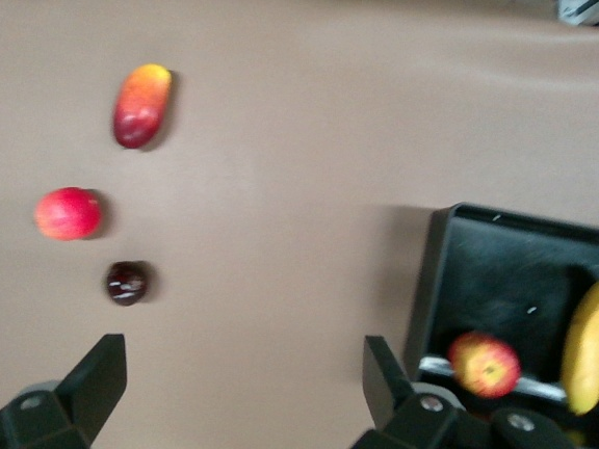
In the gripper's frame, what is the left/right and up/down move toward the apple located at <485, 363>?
right: 26.4 centimeters; down: 15.2 centimeters
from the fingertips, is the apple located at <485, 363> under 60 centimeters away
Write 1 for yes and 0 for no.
1
